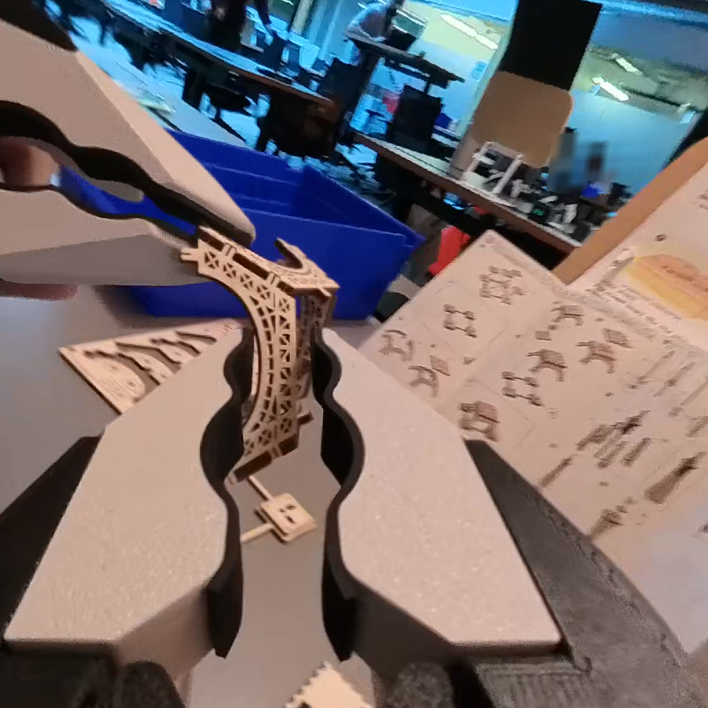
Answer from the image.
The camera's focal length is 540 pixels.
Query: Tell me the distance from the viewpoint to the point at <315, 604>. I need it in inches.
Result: Approximately 10.0 inches
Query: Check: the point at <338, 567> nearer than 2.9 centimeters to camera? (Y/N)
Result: N
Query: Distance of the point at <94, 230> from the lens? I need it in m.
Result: Approximately 0.131 meters
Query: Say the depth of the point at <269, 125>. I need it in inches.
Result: Approximately 137.3 inches
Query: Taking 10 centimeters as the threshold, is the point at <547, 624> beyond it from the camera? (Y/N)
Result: N
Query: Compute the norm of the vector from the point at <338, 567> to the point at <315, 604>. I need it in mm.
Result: Approximately 206 millimeters
